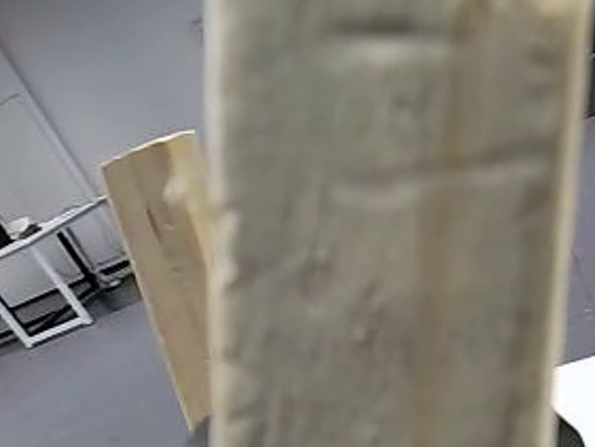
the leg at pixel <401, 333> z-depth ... 4.7 cm
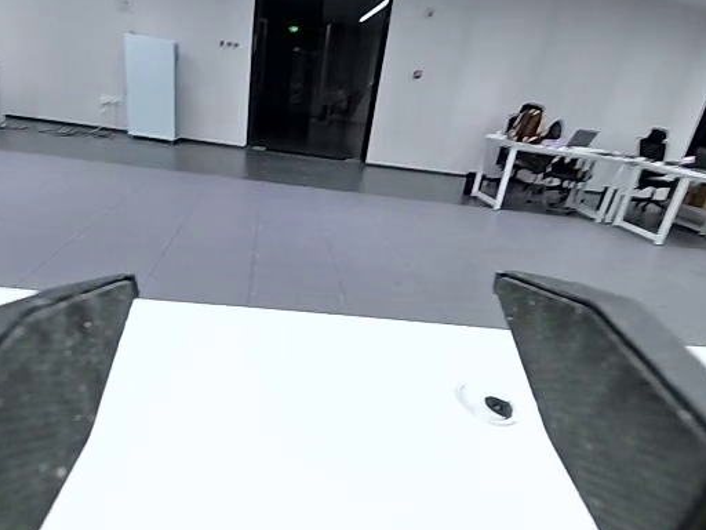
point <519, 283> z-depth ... 8.9 cm
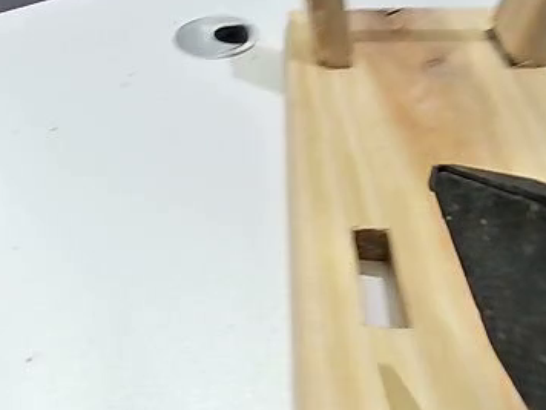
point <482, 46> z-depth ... 27.6 cm
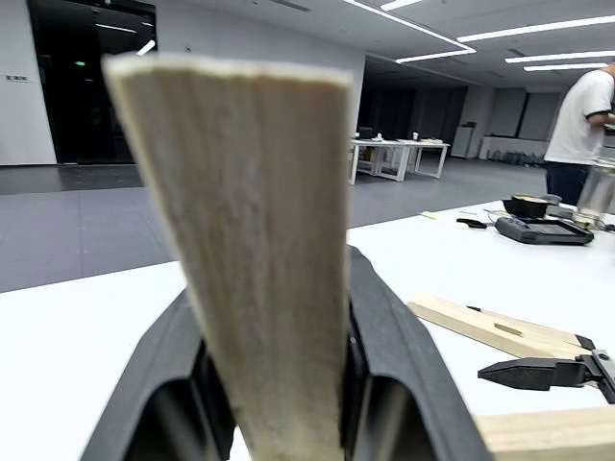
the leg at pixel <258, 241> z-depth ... 5.2 cm
